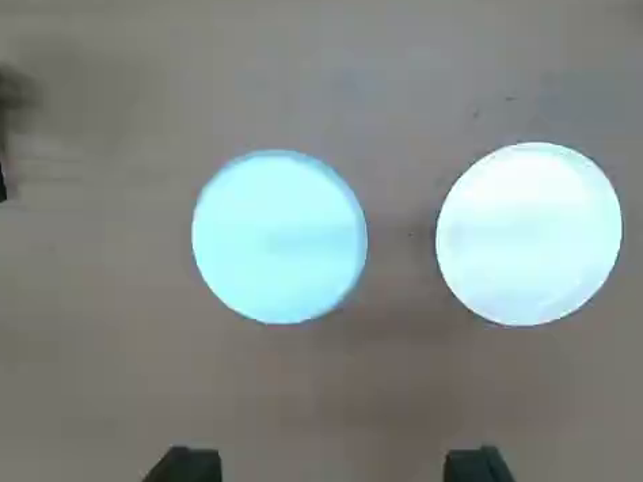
For a 9 cm opening, is the blue IKEA plate near x=281, y=235 narrow enough?

no

I need the width of the white IKEA plate near x=529, y=235.

18.2 cm

How far from the camera would you say the white IKEA plate near x=529, y=235 is?

52.2 cm

Distance of the blue IKEA plate near x=281, y=235 relative to the white IKEA plate near x=529, y=235?

24.6 cm

